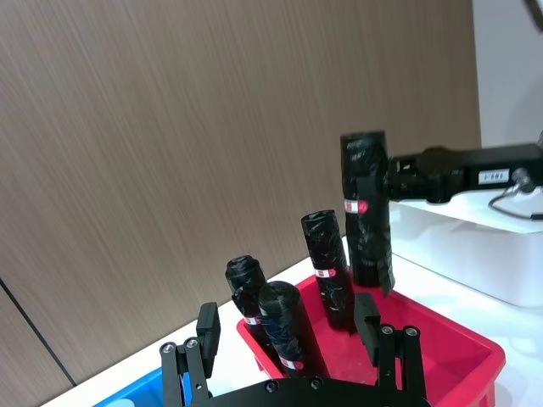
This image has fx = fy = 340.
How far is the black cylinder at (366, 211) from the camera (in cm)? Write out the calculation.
Physical span ≈ 14.6 cm
Opposite edges: (363, 133), (370, 286)
Span in pixels = √((370 - 363)² + (286 - 133)²) = 153 px
Distance from the camera = focal length × physical span / span in pixels = 340 × 14.6 / 153 = 32.4 cm
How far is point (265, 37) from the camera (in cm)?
55.0
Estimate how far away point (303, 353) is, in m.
0.310
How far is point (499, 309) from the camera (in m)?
0.412
